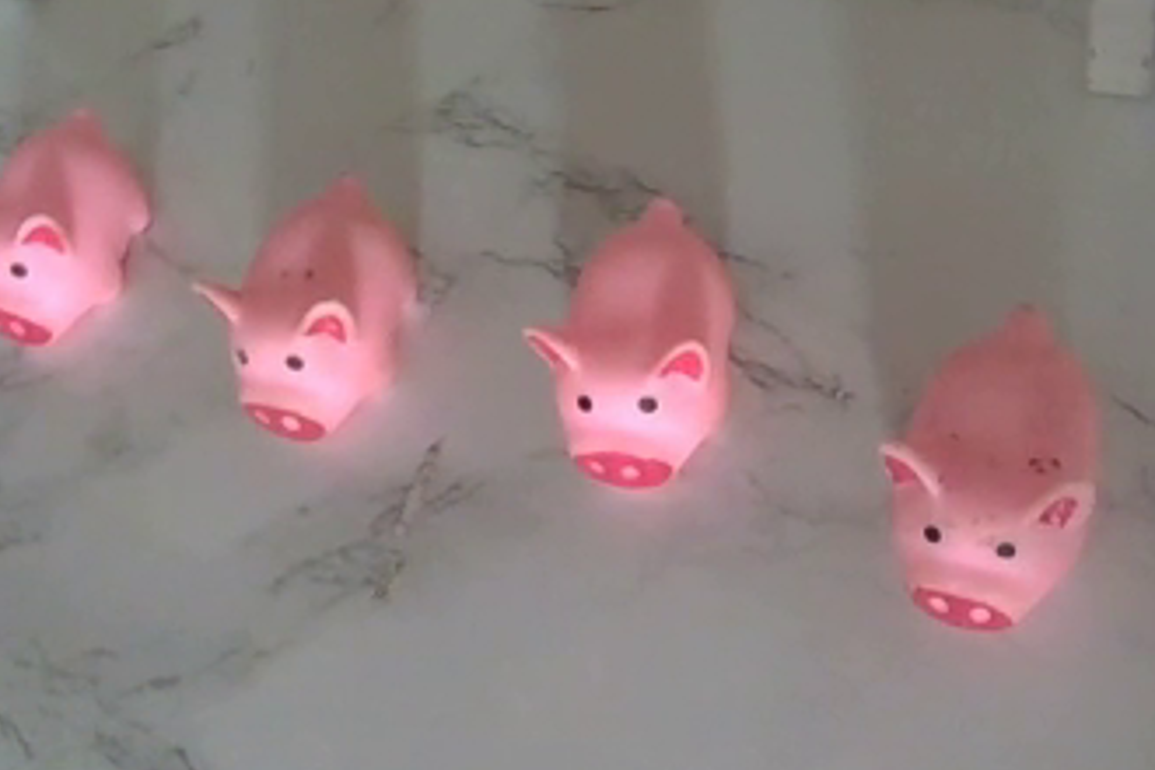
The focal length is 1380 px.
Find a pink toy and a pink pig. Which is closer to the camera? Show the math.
Pink toy: at (988, 470), depth ≈ 20.9 cm
Pink pig: at (638, 355), depth ≈ 23.4 cm
Depths: 20.9 < 23.4
Closer: pink toy
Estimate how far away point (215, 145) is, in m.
0.32
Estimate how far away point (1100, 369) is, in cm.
24.2
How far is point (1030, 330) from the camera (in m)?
0.22
